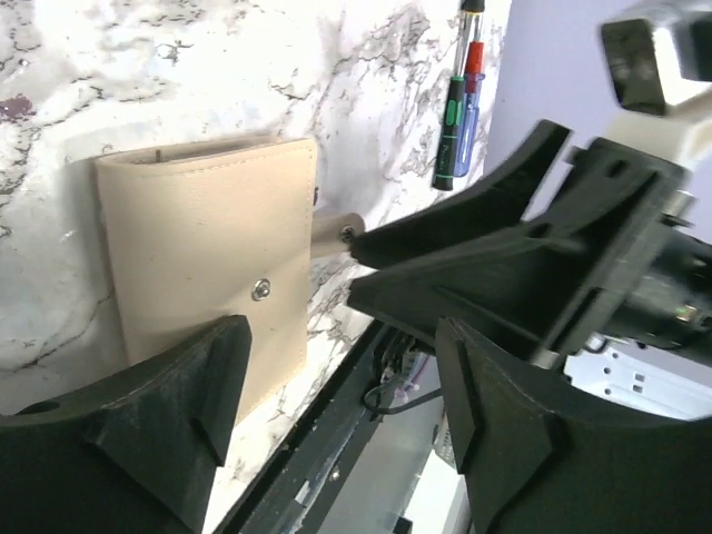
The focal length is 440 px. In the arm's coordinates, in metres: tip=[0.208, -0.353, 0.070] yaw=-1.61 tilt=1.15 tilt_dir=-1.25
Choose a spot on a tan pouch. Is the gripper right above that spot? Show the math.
Tan pouch: pixel (208, 219)
Going straight down, the gripper lands at: (262, 304)
Gap right in the image ≈ -0.018 m
Gap up in the image ≈ 0.041 m
Image right, in the arm's axes = (cos(yaw), sin(yaw)) = (cos(-1.61), sin(-1.61)) = (-0.039, -0.999)
Image up, in the arm's axes = (-sin(yaw), cos(yaw)) = (0.999, -0.039)
Move = gap right · image right + gap up · image up = -0.018 · (-0.039, -0.999) + 0.041 · (0.999, -0.039) = (0.042, 0.016) m
New position = tip + move = (0.208, -0.353) + (0.042, 0.016) = (0.250, -0.337) m
Distance to move = √(0.042² + 0.016²) = 0.045 m
Lined up (within 0.02 m)? 0.045 ≥ 0.02, so no
